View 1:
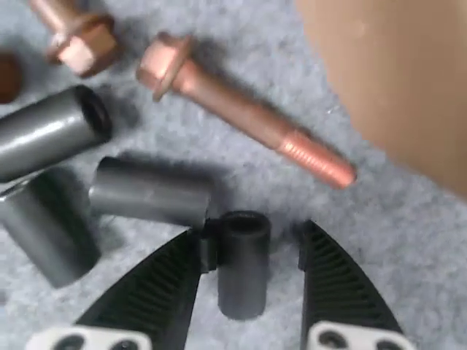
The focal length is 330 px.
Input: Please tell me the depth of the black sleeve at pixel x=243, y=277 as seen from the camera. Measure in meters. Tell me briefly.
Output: The depth is 0.11 m.
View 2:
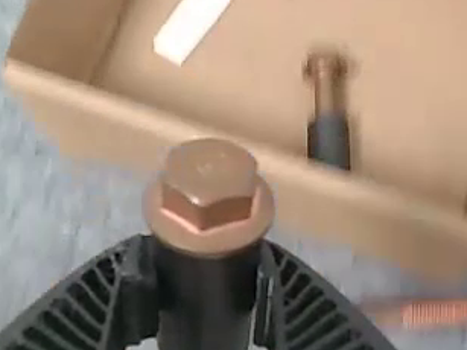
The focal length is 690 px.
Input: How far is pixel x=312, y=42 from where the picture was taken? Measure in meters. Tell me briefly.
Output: It's 0.32 m away.
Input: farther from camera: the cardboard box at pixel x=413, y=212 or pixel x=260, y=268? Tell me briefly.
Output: My answer is the cardboard box at pixel x=413, y=212.
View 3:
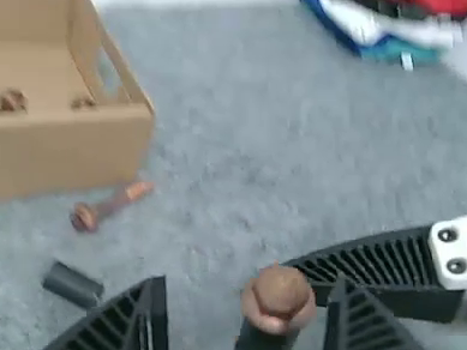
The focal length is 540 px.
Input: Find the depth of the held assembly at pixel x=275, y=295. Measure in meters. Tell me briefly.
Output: 0.14 m from the camera.
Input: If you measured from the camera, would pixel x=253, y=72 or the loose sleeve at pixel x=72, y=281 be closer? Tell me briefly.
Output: The loose sleeve at pixel x=72, y=281 is closer.
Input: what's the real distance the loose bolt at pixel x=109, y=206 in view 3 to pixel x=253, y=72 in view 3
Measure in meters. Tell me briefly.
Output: Looks like 0.21 m.
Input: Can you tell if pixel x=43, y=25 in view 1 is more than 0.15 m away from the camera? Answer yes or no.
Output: No
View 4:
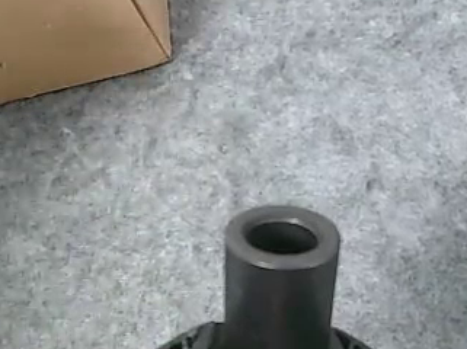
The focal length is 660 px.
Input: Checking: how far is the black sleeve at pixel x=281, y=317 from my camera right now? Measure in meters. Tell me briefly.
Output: 0.11 m.
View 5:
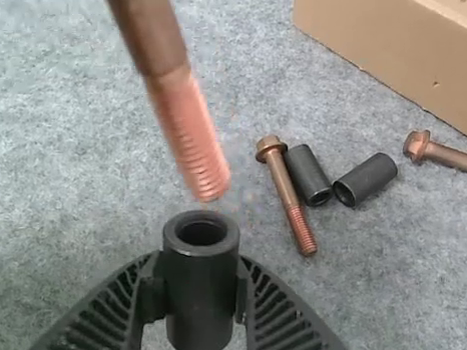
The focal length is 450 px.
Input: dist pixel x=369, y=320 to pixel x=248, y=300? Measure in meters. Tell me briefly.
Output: I'd say 0.15 m.
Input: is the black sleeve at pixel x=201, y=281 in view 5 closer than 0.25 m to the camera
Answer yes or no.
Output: Yes
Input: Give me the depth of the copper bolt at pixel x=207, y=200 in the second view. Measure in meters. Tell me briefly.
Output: That's 0.10 m.
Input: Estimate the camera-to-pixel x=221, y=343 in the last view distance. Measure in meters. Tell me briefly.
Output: Looks like 0.13 m.
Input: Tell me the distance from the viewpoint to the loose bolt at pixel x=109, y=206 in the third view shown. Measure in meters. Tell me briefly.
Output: About 0.33 m from the camera.
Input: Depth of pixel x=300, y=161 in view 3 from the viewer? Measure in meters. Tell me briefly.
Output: Approximately 0.45 m.
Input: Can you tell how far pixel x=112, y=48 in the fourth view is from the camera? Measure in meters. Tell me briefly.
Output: I'd say 0.29 m.
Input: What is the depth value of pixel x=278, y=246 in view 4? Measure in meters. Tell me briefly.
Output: Roughly 0.12 m from the viewpoint.
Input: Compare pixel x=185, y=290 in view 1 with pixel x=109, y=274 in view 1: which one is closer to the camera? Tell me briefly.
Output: Pixel x=185, y=290 in view 1.
